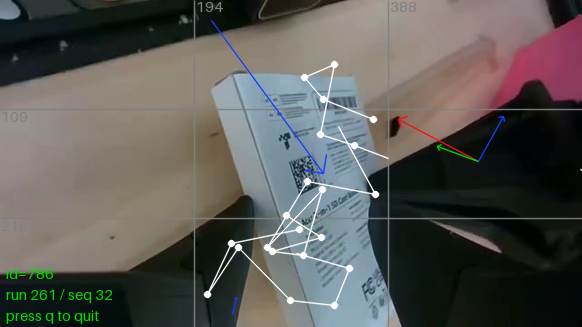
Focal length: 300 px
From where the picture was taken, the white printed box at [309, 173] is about 11 centimeters away.
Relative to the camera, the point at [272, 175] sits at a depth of 10 centimeters.
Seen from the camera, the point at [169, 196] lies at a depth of 12 centimeters.
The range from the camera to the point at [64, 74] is 11 centimeters.
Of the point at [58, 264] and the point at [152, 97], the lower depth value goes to the point at [58, 264].
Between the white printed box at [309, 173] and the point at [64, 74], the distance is 10 centimeters.
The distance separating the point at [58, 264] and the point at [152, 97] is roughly 7 centimeters.
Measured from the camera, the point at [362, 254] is 13 centimeters away.
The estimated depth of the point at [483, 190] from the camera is 11 centimeters.
